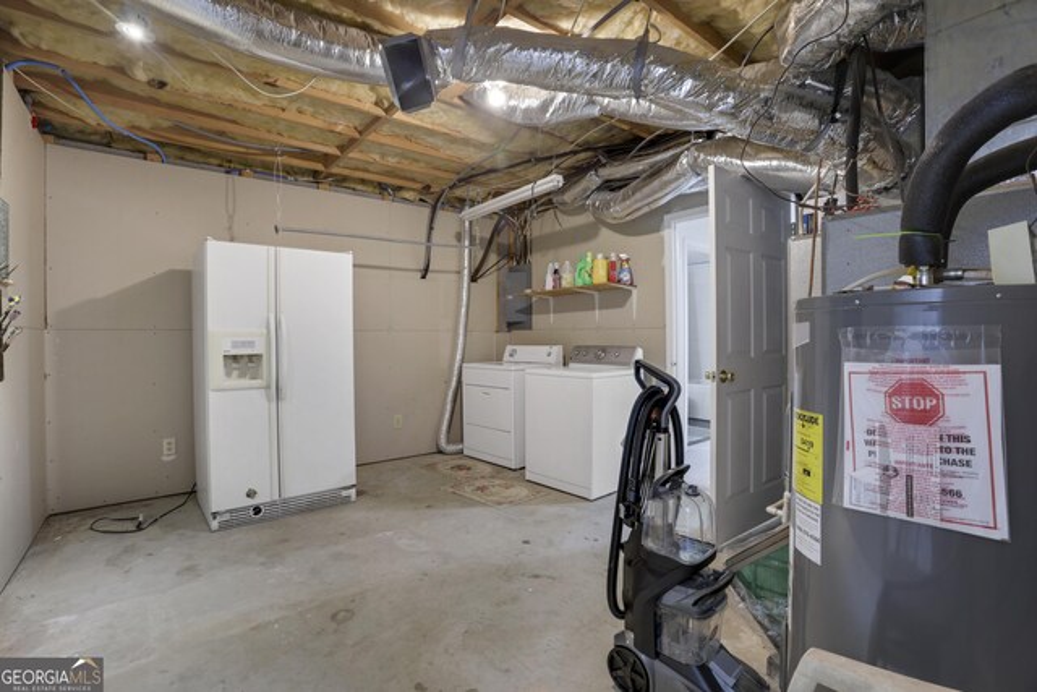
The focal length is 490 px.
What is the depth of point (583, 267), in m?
4.164
